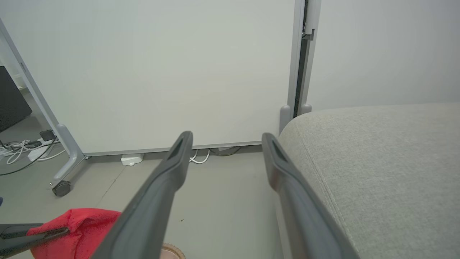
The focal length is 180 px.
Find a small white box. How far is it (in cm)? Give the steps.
Pixel: (133, 158)
Opposite edges: (121, 160), (142, 159)
Size in the image = √((142 - 121)² + (160 - 159)²) = 21 px
Physical size ≈ 9.9 cm
Depth = focal length × physical size / size in the image = 180 × 9.9 / 21 = 84.9 cm
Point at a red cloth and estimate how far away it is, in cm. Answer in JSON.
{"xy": [88, 222], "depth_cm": 25.3}
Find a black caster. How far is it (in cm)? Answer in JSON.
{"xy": [61, 190], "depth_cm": 70.1}
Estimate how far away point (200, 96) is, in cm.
67.1
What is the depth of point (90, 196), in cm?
69.6
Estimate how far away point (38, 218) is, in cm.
61.8
